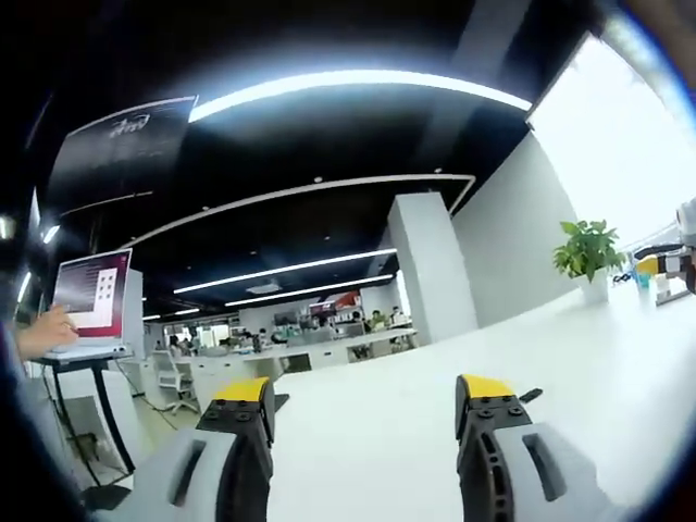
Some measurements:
Can you measure the square white pillar at (432, 266) to the spot at pixel (352, 198)? [metres] Leave out the unit.
1.30

Give me the depth of the spot at pixel (381, 325). [metres] Leave out the unit.
4.59

Distance of the spot at pixel (457, 314) relative to the spot at pixel (230, 138)? [metres] Leave out the unit.
3.04

